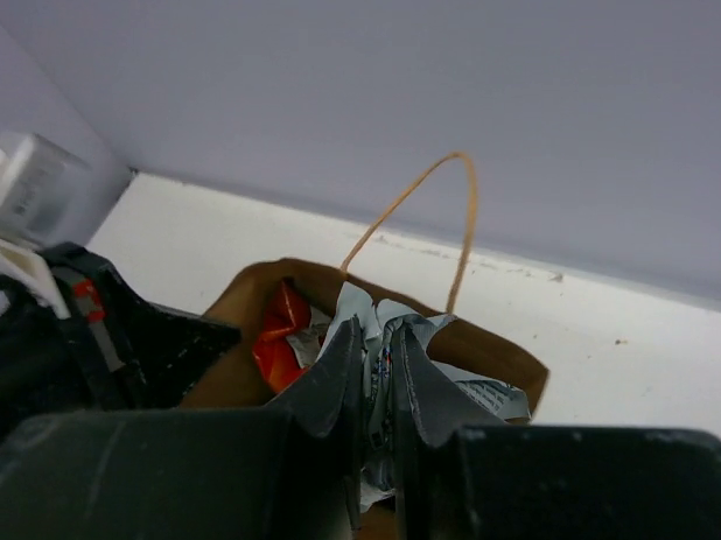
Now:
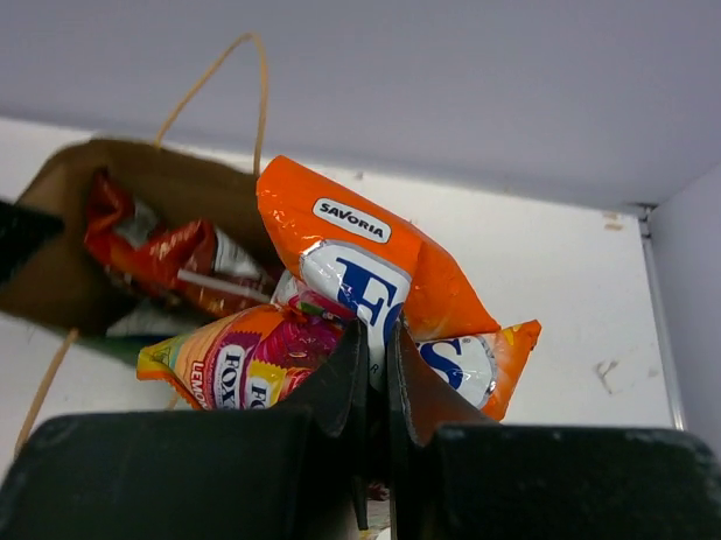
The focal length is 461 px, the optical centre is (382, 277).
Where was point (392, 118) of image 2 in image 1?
[608, 220]
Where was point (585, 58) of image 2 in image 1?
out of view
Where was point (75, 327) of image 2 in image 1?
hidden
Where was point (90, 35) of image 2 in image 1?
[306, 126]
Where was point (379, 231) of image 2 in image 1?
out of view
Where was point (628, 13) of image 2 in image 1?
out of view
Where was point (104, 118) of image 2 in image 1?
[306, 195]
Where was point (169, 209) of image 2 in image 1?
hidden
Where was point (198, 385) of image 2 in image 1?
moved
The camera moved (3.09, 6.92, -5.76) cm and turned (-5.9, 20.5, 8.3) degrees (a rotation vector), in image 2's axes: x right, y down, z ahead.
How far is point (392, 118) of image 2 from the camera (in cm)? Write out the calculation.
Match in image 1: (608, 220)
Lens distortion: small
Without the rotation = (608, 220) rotated by (5.9, -20.5, -8.3) degrees = (417, 160)
Parallax in y = 160 - 118 = 42 px
Pixels from centre = 160 - 277 = -117 px
Depth = (focal length * move down - pixels from centre * move ahead) / parallax = (461 * 6.92 - (-117) * (-5.76)) / 42 = (3190.12 - 673.92) / 42 = 2516.2 / 42 = 59.9 cm
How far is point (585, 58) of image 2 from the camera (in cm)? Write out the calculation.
Match in image 1: out of view, so can't triangulate
Depth by eye ≈ 49.2 cm
